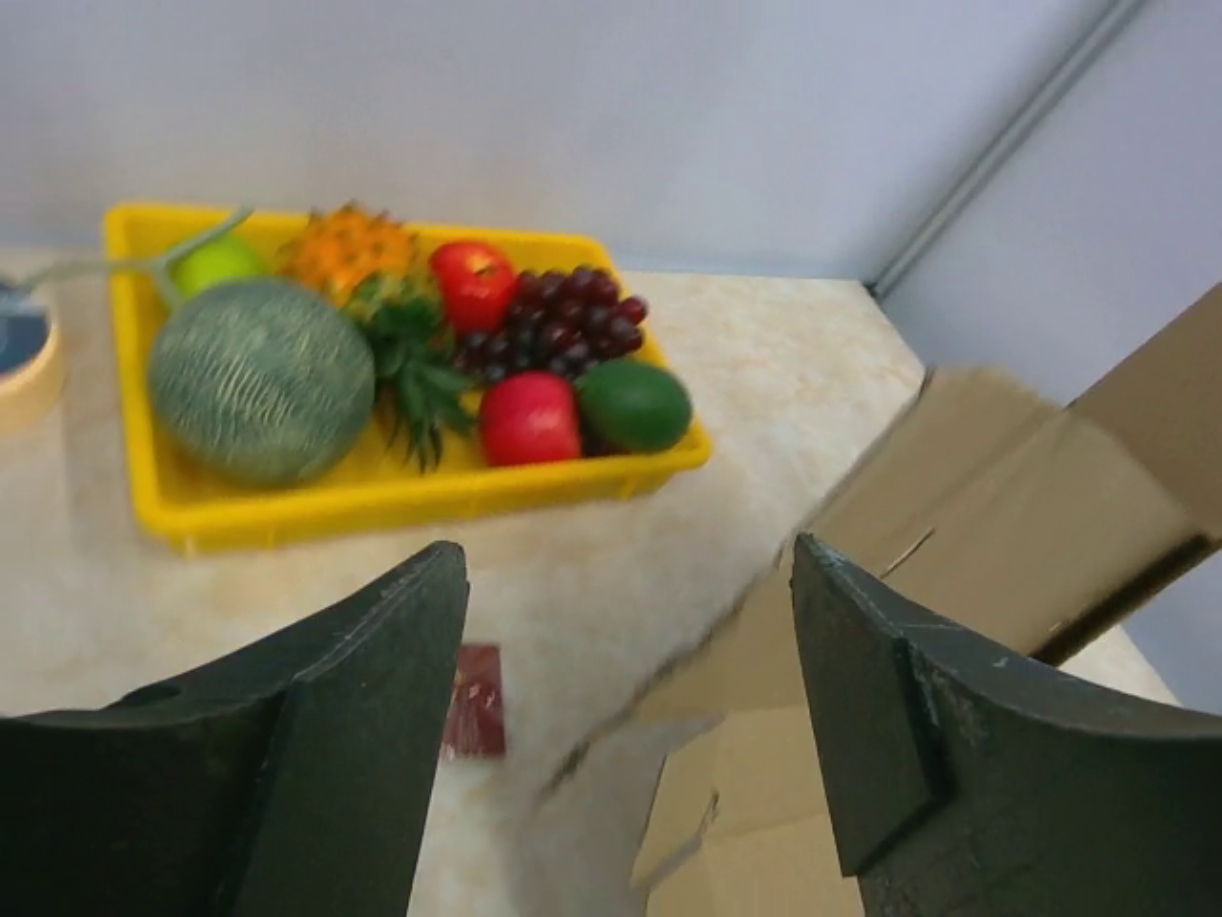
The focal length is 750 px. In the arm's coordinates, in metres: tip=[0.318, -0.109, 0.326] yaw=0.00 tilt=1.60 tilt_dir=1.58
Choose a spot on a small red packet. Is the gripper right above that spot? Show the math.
Small red packet: pixel (472, 734)
Where the gripper would land: (379, 886)
Gap right in the image: about 0.035 m
Gap up in the image: about 0.081 m
Image right, in the arm's axes = (cos(yaw), sin(yaw)) = (cos(0.00), sin(0.00)) = (1.000, 0.000)
Image up, in the arm's axes = (-sin(yaw), cos(yaw)) = (0.000, 1.000)
Move = gap right * image right + gap up * image up = 0.035 * (1.000, 0.000) + 0.081 * (0.000, 1.000) = (0.035, 0.081) m
New position = tip + move = (0.318, -0.109) + (0.035, 0.081) = (0.353, -0.028) m
Length of the move = sqrt(0.035^2 + 0.081^2) = 0.088 m
Lined up (within 0.02 m)? 0.088 >= 0.02, so no
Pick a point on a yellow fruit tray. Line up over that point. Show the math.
Yellow fruit tray: pixel (375, 488)
Where the gripper would land: (379, 886)
Gap right in the image: about -0.053 m
Gap up in the image: about 0.186 m
Image right, in the arm's axes = (cos(yaw), sin(yaw)) = (cos(0.00), sin(0.00)) = (1.000, 0.000)
Image up, in the arm's axes = (-sin(yaw), cos(yaw)) = (0.000, 1.000)
Move = gap right * image right + gap up * image up = -0.053 * (1.000, 0.000) + 0.186 * (0.000, 1.000) = (-0.053, 0.186) m
New position = tip + move = (0.318, -0.109) + (-0.053, 0.186) = (0.265, 0.077) m
Length of the move = sqrt((-0.053)^2 + 0.186^2) = 0.193 m
Lined up before moving (within 0.02 m)? 0.193 >= 0.02, so no
